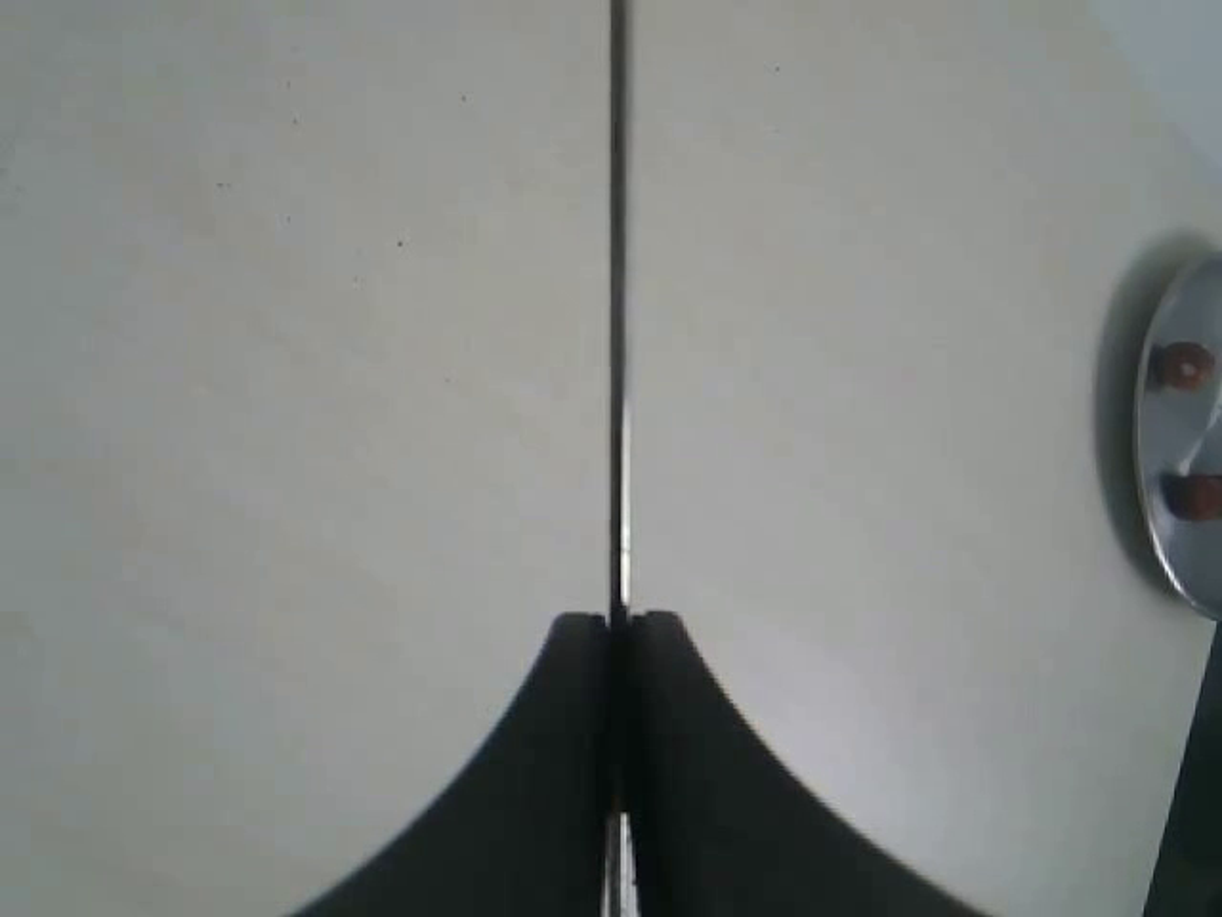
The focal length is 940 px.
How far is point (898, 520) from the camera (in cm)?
39.1
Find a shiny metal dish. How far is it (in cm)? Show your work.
Position in the image: (1177, 438)
Edge pixels: (1178, 277), (1178, 589)
Size in the image = 589 - 277 = 312 px
Actual size ≈ 15.7 cm
Depth = focal length · actual size / size in the image = 940 · 15.7 / 312 = 47.3 cm
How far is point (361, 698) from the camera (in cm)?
26.6
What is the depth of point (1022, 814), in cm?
43.6
